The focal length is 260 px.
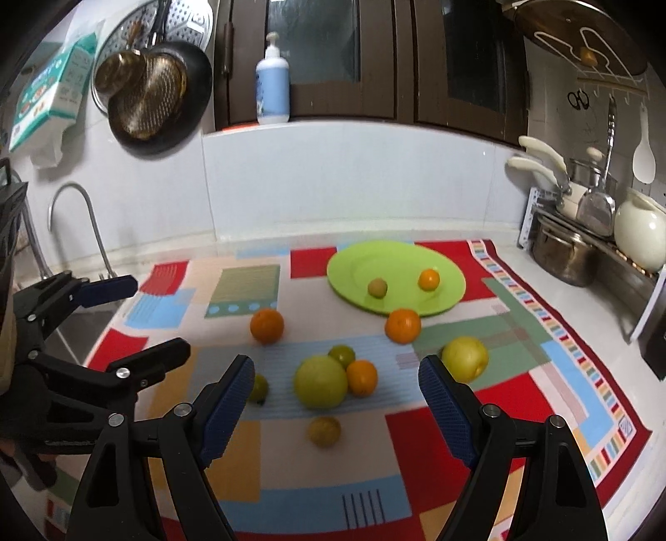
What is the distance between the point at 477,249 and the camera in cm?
48.5

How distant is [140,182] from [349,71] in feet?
1.517

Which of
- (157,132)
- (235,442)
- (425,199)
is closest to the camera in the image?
(235,442)

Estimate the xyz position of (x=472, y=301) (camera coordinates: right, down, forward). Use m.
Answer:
(0.207, 0.024, 0.354)

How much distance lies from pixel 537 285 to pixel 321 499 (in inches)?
19.86

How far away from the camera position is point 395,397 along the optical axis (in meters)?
0.226

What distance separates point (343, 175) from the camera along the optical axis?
1.410ft

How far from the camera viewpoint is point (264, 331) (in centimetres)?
27.2

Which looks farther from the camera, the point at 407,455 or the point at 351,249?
the point at 351,249

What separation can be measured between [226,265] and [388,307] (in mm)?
302

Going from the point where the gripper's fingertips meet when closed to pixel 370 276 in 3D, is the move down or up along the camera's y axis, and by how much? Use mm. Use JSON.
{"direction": "up", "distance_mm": 52}

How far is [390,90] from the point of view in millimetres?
399

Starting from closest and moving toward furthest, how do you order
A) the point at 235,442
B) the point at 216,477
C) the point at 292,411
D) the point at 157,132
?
the point at 216,477, the point at 235,442, the point at 292,411, the point at 157,132

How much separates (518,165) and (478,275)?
0.280 m

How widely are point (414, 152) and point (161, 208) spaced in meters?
0.500

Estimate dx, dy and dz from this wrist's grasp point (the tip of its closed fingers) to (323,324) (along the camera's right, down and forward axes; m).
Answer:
(-0.018, 0.011, 0.188)

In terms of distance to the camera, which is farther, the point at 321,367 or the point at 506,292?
the point at 506,292

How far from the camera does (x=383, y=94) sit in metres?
0.404

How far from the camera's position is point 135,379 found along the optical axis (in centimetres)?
8.9

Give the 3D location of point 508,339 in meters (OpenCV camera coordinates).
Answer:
(0.227, 0.071, 0.280)

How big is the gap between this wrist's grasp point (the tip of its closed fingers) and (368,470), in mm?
118

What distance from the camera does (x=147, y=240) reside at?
0.425 meters

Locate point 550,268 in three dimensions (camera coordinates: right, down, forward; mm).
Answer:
(478, -40, 426)

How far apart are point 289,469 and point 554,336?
383 mm

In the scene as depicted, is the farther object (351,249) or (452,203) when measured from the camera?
(452,203)

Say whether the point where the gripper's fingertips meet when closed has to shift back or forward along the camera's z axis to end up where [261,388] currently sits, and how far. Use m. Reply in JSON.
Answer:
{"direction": "forward", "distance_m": 0.083}

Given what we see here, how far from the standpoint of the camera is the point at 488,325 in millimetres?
306
